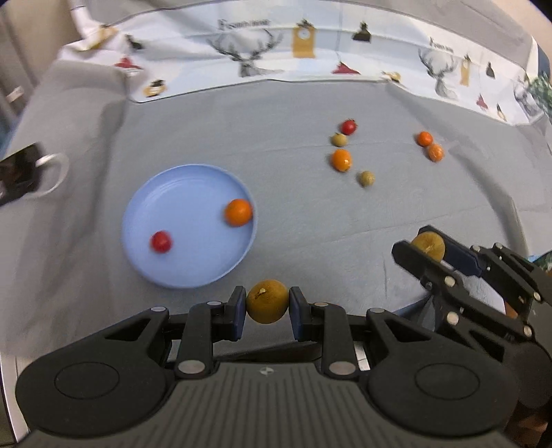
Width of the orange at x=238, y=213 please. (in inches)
About 1.5 inches.
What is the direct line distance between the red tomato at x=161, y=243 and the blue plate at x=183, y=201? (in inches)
About 3.1 inches.
